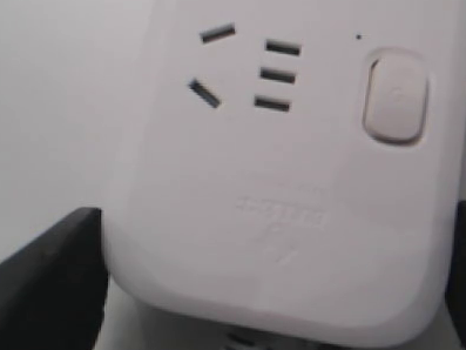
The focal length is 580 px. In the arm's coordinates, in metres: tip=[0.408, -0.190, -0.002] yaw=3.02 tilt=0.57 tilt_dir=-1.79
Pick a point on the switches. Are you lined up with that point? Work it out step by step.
Switches: pixel (397, 95)
Going straight down, the gripper lands at: (279, 269)
Offset right in the picture ≈ 0.023 m
Offset up in the picture ≈ 0.035 m
Picture right, in the arm's axes = (cos(yaw), sin(yaw)) = (cos(3.02), sin(3.02)) = (-0.993, 0.121)
Picture up, in the arm's axes = (-sin(yaw), cos(yaw)) = (-0.121, -0.993)
Move = offset right * picture right + offset up * picture up = 0.023 * (-0.993, 0.121) + 0.035 * (-0.121, -0.993) = (-0.027, -0.032) m
New position = tip + move = (0.408, -0.190) + (-0.027, -0.032) = (0.381, -0.222) m
Length of the move = sqrt((-0.027)^2 + (-0.032)^2) = 0.042 m
Lined up (within 0.02 m)? 0.042 >= 0.02, so no
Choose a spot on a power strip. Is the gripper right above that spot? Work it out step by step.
Power strip: pixel (297, 155)
Going straight down, the gripper lands at: (279, 269)
Offset right in the picture ≈ 0.002 m
Offset up in the picture ≈ 0.022 m
Picture right, in the arm's axes = (cos(yaw), sin(yaw)) = (cos(3.02), sin(3.02)) = (-0.993, 0.121)
Picture up, in the arm's axes = (-sin(yaw), cos(yaw)) = (-0.121, -0.993)
Move = offset right * picture right + offset up * picture up = 0.002 * (-0.993, 0.121) + 0.022 * (-0.121, -0.993) = (-0.005, -0.022) m
New position = tip + move = (0.408, -0.190) + (-0.005, -0.022) = (0.403, -0.212) m
Length of the move = sqrt((-0.005)^2 + (-0.022)^2) = 0.023 m
Lined up (within 0.02 m)? 0.023 >= 0.02, so no
